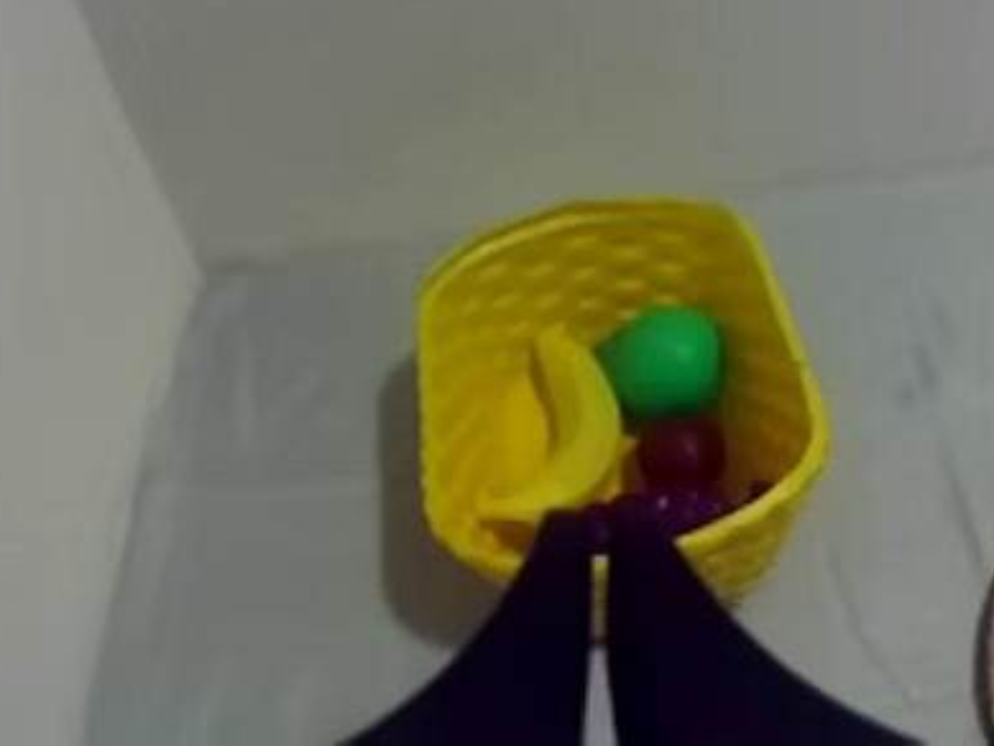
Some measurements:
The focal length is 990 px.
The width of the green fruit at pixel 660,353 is 67 millimetres.
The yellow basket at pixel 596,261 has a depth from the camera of 586 millimetres.
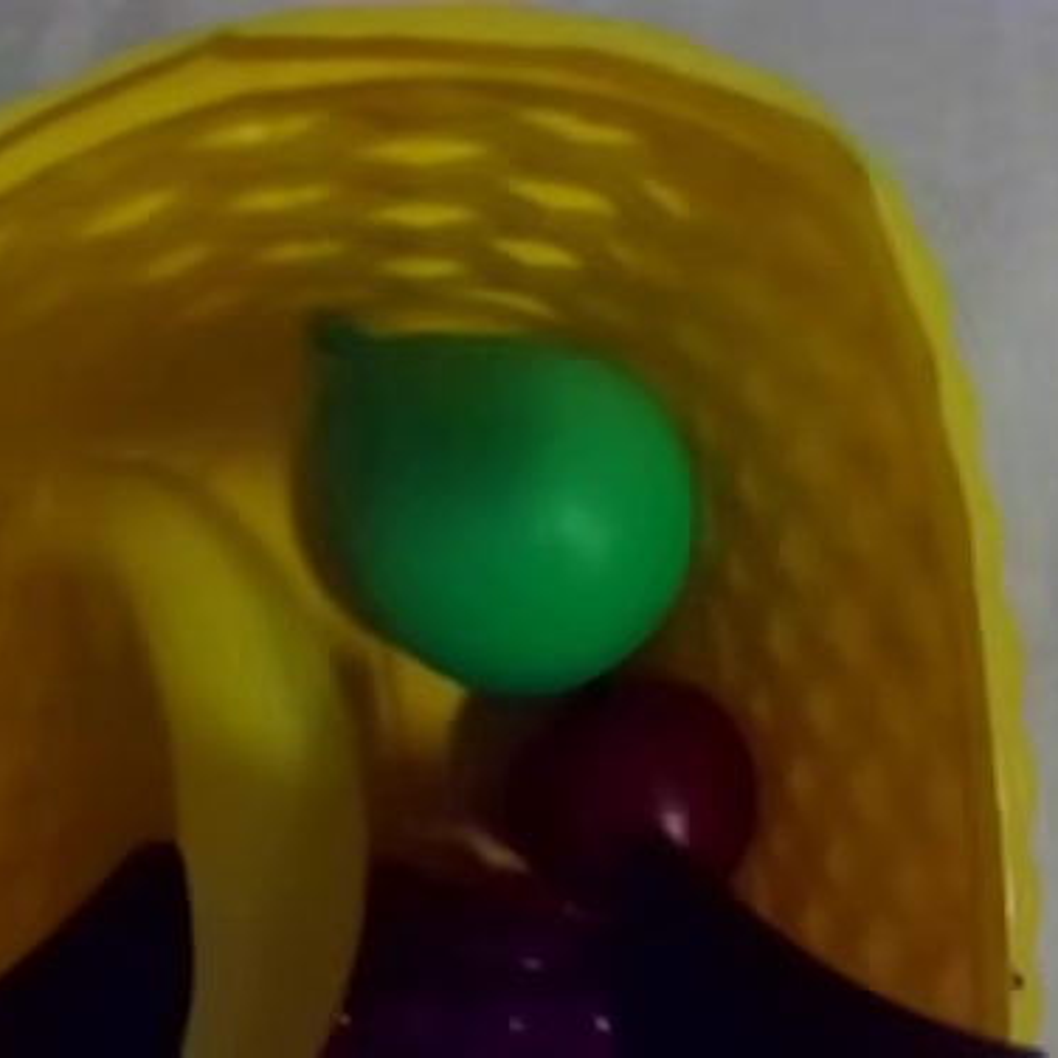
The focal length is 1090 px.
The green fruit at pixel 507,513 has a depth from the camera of 198 millimetres.
